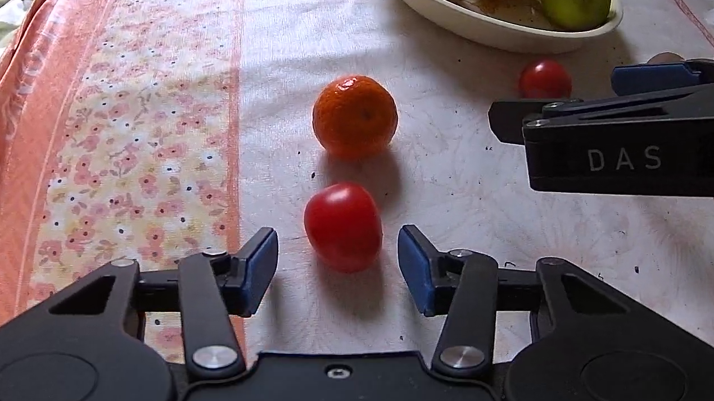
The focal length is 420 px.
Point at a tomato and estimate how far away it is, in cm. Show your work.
Location: (343, 227)
Opposite edges: (330, 186), (358, 272)
Size in pixels = √((358 - 330)² + (272 - 186)²) = 90 px
Actual size ≈ 3.6 cm
Distance from the camera = focal length × actual size / size in pixels = 420 × 3.6 / 90 = 16.8 cm
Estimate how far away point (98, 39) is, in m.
0.257
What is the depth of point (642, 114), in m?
0.093
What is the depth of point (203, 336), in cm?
6.7
